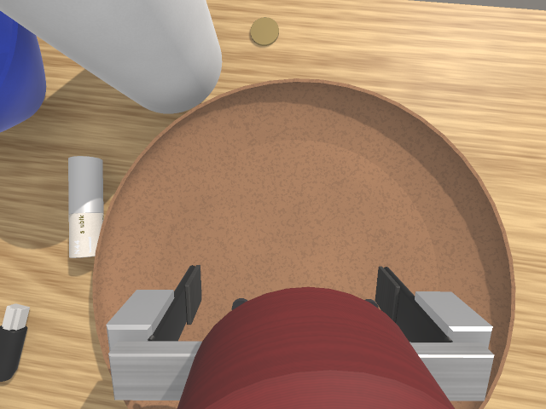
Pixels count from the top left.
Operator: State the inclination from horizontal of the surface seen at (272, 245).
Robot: 0°
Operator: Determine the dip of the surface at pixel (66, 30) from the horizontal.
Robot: 88°
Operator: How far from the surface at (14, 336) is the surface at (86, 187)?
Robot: 11.8 cm
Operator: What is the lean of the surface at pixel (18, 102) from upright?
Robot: 31°
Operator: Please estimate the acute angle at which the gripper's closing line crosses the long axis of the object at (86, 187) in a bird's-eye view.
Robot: 86°
